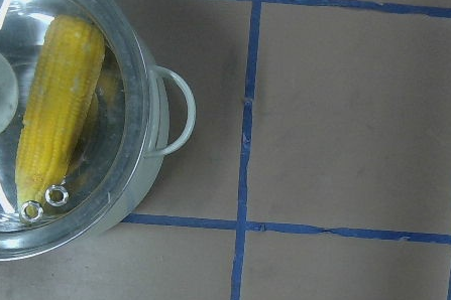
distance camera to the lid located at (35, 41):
44.0cm
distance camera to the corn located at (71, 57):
39.2cm
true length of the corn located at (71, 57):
16.0cm
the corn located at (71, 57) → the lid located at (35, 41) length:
7.7cm
